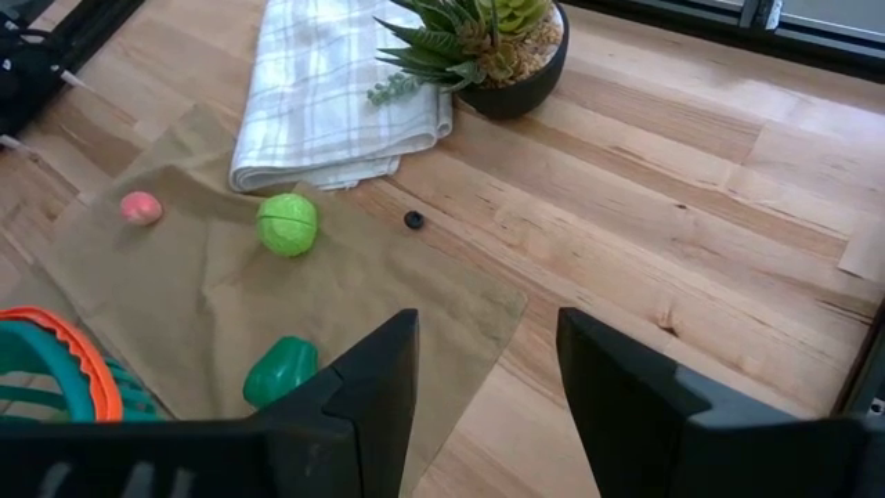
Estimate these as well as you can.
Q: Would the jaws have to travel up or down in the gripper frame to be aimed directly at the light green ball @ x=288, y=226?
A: Down
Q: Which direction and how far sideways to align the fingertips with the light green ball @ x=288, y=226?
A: Left: 13.9 cm
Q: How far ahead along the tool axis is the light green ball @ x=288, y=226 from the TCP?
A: Approx. 24.4 cm
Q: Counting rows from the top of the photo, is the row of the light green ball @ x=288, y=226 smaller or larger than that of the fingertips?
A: Smaller
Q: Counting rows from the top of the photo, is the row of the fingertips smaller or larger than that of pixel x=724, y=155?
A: Larger
